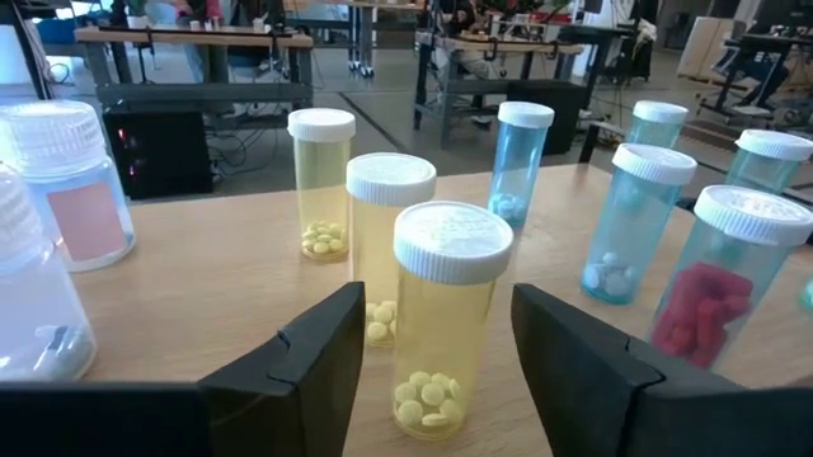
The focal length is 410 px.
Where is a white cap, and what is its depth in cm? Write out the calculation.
Position in the image: (452, 236)
Edge pixels: (394, 238), (510, 248)
Size in pixels = sqrt((510 - 394)^2 + (248 - 238)^2) = 116 px
True size: about 2.5 cm
Distance from the camera = focal length * true size / size in pixels = 410 * 2.5 / 116 = 8.8 cm
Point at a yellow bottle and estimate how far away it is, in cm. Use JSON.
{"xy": [390, 178], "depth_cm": 11.5}
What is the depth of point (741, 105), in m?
4.527
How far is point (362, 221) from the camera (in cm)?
12.0
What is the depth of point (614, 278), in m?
0.169
